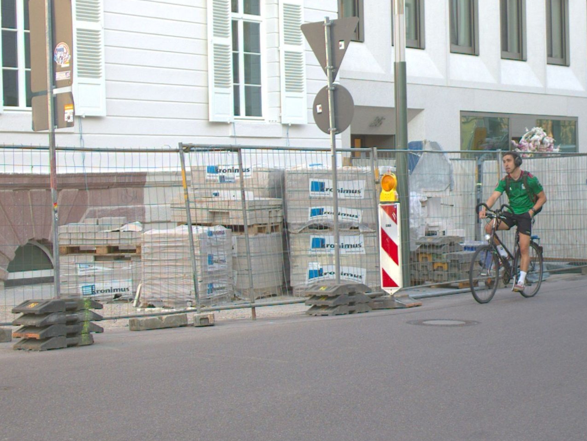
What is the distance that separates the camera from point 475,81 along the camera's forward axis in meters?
35.7

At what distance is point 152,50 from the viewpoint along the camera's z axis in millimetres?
25571

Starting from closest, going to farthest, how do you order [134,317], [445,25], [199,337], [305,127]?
[199,337], [134,317], [305,127], [445,25]

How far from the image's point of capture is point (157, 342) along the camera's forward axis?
1515 centimetres

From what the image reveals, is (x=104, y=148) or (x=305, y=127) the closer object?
(x=104, y=148)

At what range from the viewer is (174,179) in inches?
1023

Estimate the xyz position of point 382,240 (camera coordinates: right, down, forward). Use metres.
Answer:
(1.20, 0.26, 21.30)

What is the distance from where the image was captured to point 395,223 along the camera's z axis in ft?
62.6

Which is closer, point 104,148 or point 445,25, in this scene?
point 104,148

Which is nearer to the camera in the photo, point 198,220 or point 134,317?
point 134,317

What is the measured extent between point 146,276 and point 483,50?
1807 cm

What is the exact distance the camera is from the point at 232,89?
89.2 ft

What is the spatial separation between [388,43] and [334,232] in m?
12.2

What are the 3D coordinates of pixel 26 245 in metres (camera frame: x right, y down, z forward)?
(-3.89, 0.36, 23.22)

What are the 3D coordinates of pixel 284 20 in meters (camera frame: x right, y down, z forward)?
(-0.17, -3.63, 28.91)

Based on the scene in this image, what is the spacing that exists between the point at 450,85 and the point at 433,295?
14.4m

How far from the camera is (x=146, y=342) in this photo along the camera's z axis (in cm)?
1515

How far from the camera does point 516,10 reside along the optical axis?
37.5m

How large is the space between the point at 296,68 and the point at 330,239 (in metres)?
8.22

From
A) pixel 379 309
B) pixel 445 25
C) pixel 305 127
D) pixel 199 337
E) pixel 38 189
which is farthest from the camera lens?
pixel 445 25

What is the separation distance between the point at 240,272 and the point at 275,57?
915 centimetres

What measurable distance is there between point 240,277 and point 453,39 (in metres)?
15.9

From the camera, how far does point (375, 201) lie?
21.3 meters
